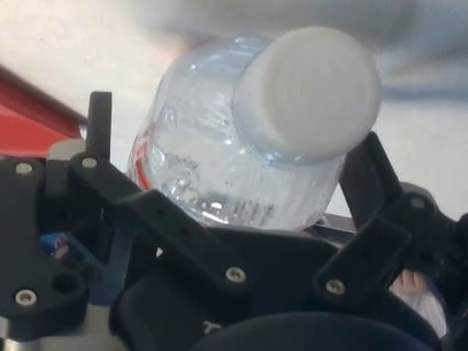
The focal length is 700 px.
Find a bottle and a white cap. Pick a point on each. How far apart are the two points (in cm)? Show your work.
Bottle: pixel (255, 121), depth ~ 18.3 cm
White cap: pixel (306, 98), depth ~ 17.8 cm
Gap across the image ~ 1.3 cm
Depth gap = 18.3 - 17.8 = 0.5 cm
Total distance = sqrt(gap across the image**2 + depth gap**2) = sqrt(1.3**2 + 0.5**2) = 1.4 cm
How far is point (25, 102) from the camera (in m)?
0.41
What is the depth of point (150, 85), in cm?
32.5
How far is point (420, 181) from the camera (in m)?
0.41
